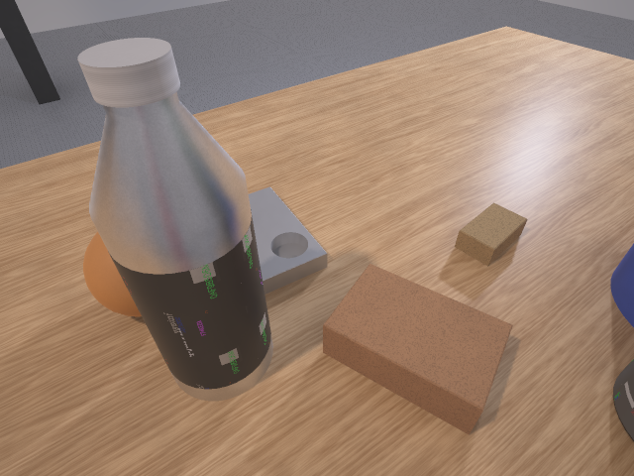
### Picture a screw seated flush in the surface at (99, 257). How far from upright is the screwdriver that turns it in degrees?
38 deg

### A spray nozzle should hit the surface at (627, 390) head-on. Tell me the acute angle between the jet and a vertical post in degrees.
90 deg

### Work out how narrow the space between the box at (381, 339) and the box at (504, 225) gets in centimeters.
7.3 cm

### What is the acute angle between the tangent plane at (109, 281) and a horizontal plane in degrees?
62 deg

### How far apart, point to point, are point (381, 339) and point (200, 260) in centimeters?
11.9 cm

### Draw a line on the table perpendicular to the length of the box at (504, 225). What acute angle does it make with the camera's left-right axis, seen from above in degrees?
48 deg

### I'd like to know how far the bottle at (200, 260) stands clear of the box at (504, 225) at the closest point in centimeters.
16.6 cm

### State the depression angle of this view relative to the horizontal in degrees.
43 deg

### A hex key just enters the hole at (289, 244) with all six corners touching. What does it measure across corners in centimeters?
2.9 cm

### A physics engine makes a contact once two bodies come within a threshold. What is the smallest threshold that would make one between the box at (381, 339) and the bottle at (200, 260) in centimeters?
3.3 cm

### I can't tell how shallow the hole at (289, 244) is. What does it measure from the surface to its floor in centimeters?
1.2 cm

